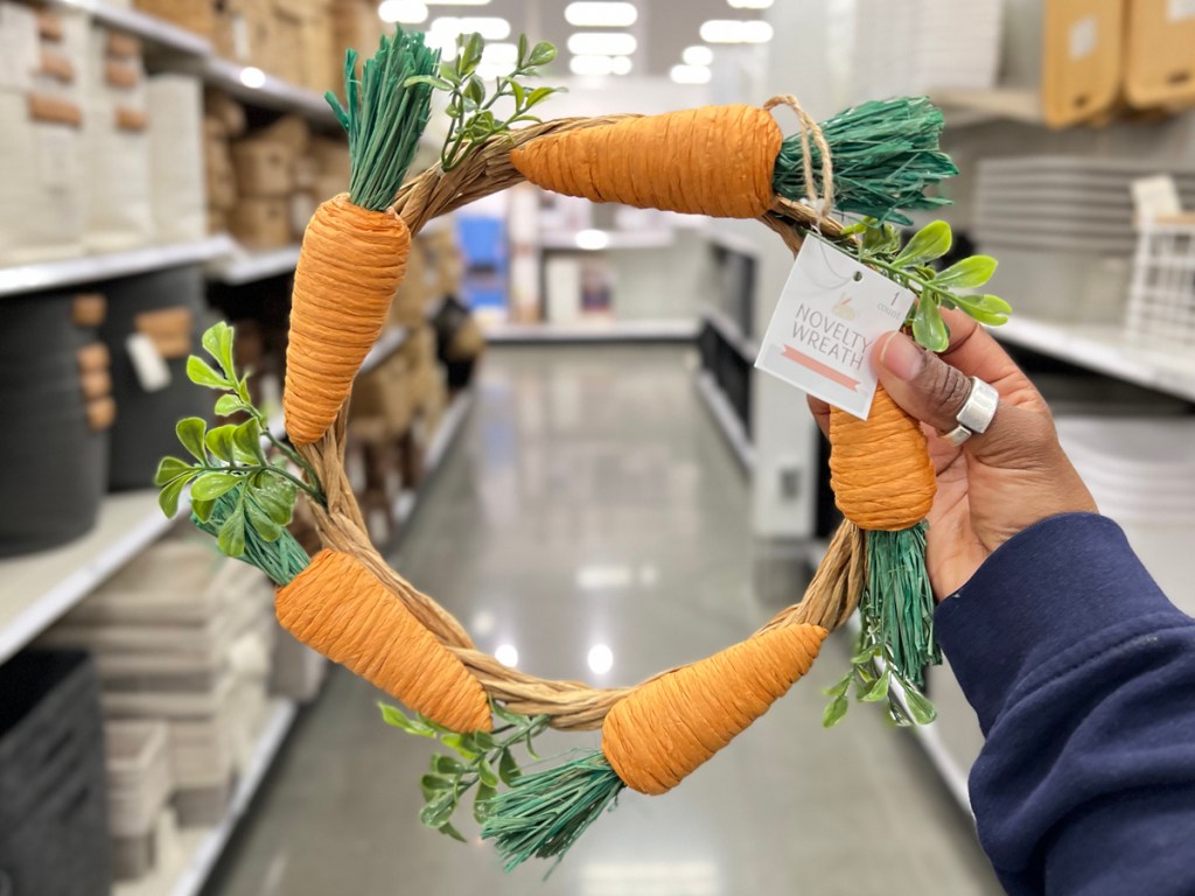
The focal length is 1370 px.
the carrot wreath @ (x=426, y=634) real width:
12.9 in
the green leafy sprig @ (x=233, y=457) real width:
2.3 in
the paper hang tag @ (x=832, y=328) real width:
2.0 in
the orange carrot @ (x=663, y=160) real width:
1.5 in
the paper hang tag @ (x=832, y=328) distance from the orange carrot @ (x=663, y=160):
3.8 in
